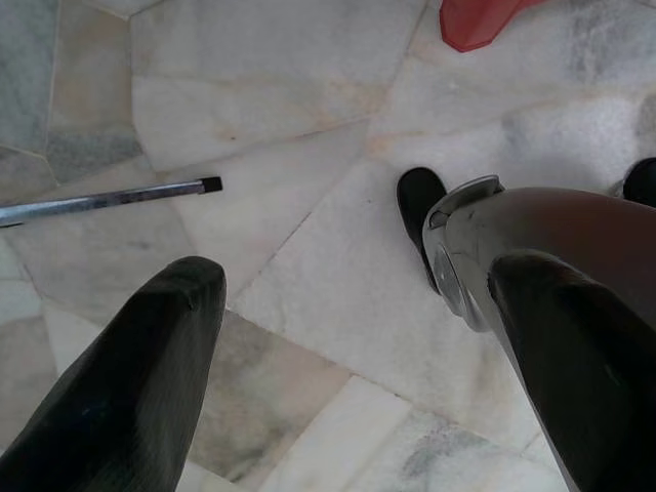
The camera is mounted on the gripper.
The photo places the point at (380, 94) at a depth of twenty-three inches.
The photo places the point at (584, 98) at a depth of twenty-two inches.
The photo places the point at (117, 236) at a depth of twenty-six inches.
The photo places the point at (501, 134) at a depth of twenty-three inches.
